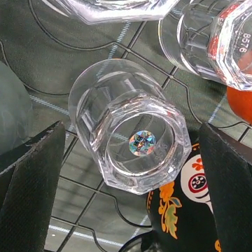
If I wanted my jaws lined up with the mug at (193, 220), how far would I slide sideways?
36 millimeters to the right
